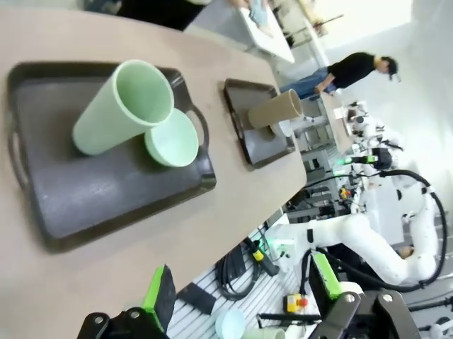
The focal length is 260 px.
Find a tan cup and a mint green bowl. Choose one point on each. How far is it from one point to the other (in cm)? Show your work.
Tan cup: pixel (282, 107), depth: about 72.4 cm
Mint green bowl: pixel (170, 141), depth: about 46.1 cm
Difference in the image plane: about 29.7 cm
Depth difference = 72.4 - 46.1 = 26.3 cm
Straight-line distance = sqrt(difference in the image plane^2 + depth difference^2) = sqrt(29.7^2 + 26.3^2) = 39.7 cm
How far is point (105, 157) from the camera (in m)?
0.393
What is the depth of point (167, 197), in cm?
48.0
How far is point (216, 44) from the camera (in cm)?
78.2
